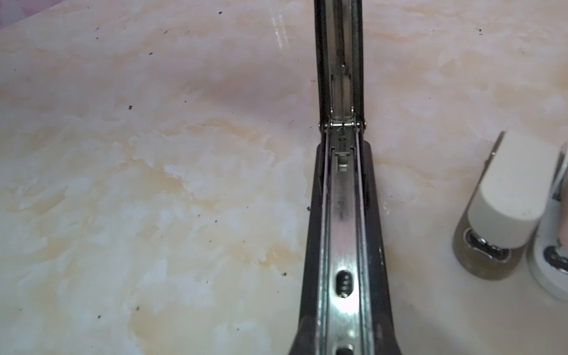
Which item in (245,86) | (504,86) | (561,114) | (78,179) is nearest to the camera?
(561,114)

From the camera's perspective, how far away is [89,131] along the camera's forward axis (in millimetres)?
254

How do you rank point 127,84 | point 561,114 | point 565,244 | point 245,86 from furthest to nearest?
point 127,84 → point 245,86 → point 561,114 → point 565,244

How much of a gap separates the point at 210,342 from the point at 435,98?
0.18 meters

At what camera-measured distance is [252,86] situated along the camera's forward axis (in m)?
0.24

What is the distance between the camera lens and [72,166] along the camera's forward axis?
233 millimetres

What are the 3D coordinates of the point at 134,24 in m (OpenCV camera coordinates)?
(-0.161, -0.159, 0.365)

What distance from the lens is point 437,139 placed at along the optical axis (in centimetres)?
16.7

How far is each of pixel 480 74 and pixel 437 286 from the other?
150 millimetres

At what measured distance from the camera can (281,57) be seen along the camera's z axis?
0.26 meters

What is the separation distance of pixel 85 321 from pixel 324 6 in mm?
175

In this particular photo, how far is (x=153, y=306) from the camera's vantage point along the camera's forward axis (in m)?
0.15

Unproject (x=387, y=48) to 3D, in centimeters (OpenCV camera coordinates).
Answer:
(8.5, -10.0, 23.4)

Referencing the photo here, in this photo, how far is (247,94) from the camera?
9.40 inches

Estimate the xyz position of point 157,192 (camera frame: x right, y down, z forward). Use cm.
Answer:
(-7.2, 0.8, 19.8)

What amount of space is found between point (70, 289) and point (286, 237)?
0.350 ft

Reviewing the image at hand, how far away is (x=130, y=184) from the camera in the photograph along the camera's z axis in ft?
0.68

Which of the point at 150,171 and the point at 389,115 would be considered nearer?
the point at 389,115

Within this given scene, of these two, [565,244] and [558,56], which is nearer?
[565,244]

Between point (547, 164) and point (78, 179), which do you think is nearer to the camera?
point (547, 164)

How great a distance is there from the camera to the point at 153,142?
228 millimetres

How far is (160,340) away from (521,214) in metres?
0.15

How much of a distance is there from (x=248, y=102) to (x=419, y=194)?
0.457ft
